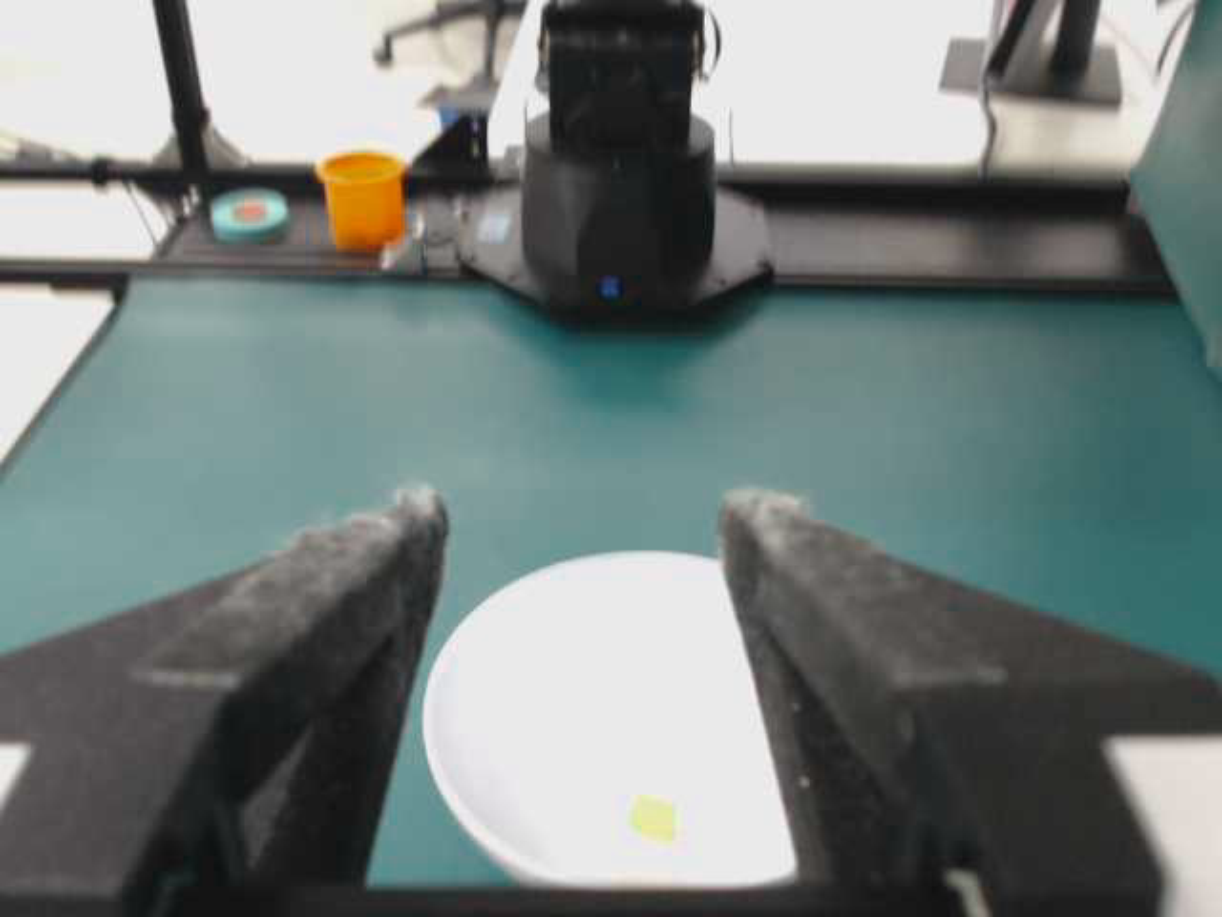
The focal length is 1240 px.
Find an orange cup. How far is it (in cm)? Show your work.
Location: (363, 182)
Opposite edges: (327, 201), (403, 201)
Apparent size = 403 - 327 = 76 px
Physical size ≈ 5.0 cm
Distance from the camera = focal length * physical size / apparent size = 1240 * 5.0 / 76 = 81.6 cm
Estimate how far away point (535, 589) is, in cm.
47.3
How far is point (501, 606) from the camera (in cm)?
46.6
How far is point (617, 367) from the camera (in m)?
0.709
